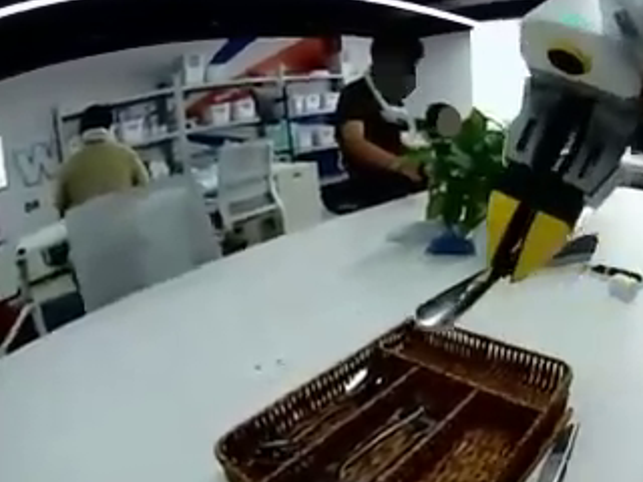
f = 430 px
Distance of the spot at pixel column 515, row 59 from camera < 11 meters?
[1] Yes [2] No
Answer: [1]
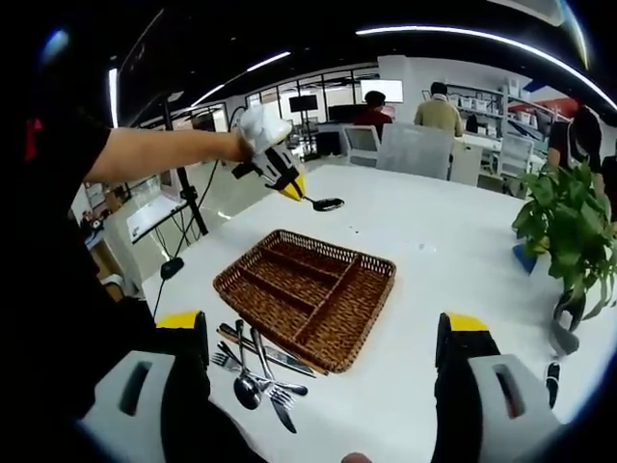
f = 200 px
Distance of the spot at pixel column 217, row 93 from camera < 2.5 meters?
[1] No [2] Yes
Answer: [1]
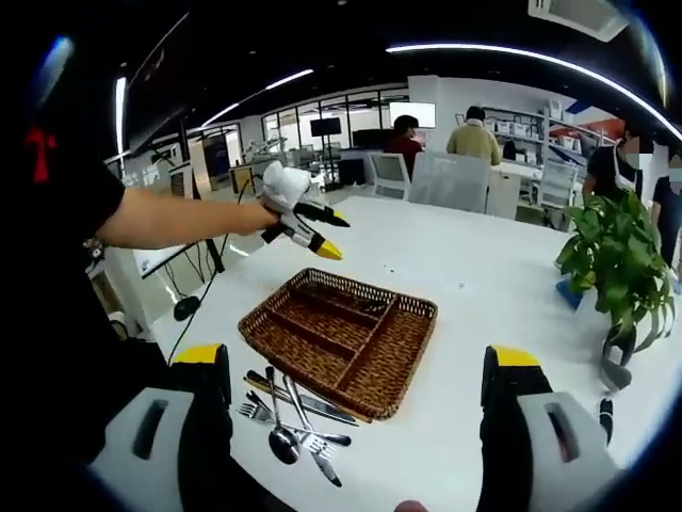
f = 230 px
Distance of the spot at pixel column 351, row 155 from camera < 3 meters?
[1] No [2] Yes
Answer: [1]
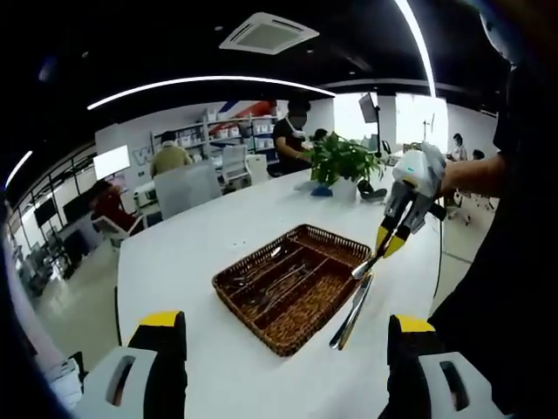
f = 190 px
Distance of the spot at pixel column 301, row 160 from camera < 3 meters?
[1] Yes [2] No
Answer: [1]
